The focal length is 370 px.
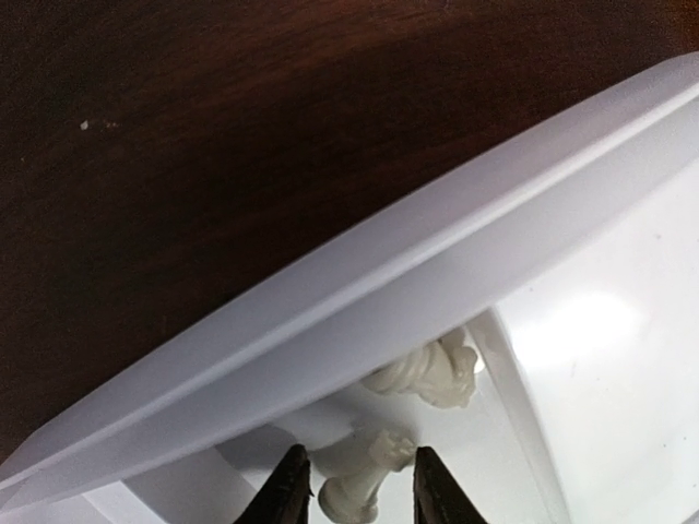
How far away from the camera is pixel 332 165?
0.258 feet

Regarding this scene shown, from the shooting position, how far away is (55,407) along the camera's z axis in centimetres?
9.2

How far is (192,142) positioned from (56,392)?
0.317ft

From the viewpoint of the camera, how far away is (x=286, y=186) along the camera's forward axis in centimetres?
7.9

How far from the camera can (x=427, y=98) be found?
76mm

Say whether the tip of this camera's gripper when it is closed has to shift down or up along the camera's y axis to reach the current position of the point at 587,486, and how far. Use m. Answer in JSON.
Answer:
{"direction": "down", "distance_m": 0.031}

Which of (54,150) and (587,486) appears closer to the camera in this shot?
(54,150)

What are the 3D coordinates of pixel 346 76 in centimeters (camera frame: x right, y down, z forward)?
(-0.3, -4.3, 7.4)

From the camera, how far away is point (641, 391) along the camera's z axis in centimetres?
9.8

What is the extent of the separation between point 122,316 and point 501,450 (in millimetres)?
117

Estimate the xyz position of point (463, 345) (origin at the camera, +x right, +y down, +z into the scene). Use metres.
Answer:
(0.024, 0.017, 0.083)

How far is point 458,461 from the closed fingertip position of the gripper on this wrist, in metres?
0.029

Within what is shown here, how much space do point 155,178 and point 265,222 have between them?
0.030 m

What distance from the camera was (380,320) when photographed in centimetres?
4.5

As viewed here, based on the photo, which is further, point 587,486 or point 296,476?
point 587,486

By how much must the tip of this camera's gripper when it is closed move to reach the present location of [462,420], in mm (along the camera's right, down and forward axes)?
(27, -12, 1)

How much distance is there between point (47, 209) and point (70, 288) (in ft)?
0.078

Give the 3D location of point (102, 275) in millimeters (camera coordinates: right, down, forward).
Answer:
(-69, 1, 82)

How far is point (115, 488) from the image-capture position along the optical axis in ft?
0.322

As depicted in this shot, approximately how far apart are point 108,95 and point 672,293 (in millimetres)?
172

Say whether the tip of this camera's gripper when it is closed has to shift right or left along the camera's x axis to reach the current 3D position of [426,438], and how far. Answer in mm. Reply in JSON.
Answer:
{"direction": "right", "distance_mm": 17}

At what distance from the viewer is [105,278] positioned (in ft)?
0.269

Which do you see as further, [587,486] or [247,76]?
[587,486]

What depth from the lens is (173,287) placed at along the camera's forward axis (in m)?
0.084

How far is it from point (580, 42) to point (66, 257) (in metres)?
0.151
